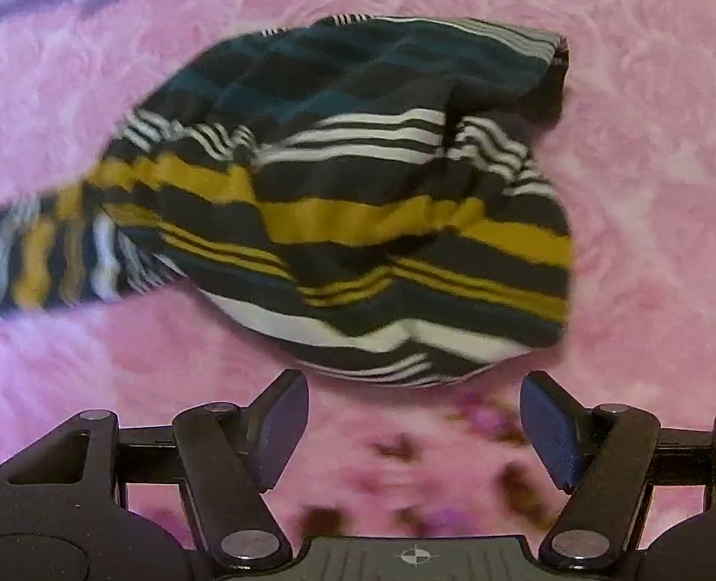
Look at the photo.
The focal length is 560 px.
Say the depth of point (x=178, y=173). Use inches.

17.5 inches

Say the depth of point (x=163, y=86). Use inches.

21.8 inches

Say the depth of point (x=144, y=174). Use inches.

18.6 inches

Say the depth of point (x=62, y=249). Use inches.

18.8 inches

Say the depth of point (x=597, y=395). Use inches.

13.8 inches

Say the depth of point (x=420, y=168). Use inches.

14.6 inches

